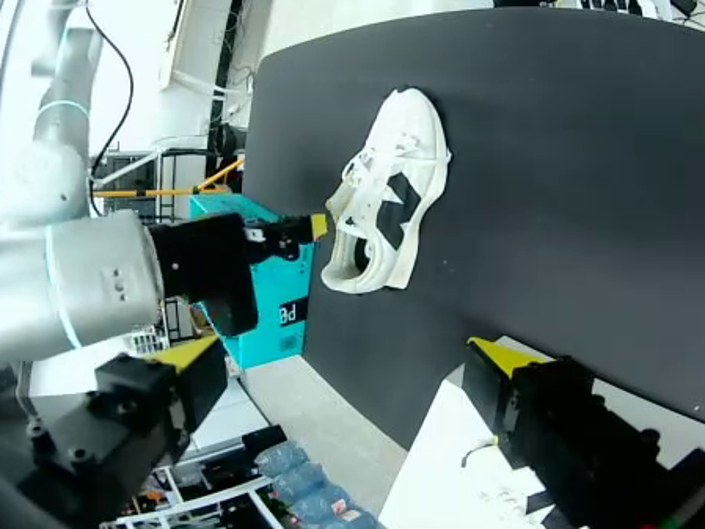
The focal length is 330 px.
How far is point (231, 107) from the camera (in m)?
2.965
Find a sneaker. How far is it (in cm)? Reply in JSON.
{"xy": [388, 197], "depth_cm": 41.1}
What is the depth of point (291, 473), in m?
2.086
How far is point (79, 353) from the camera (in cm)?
264.0
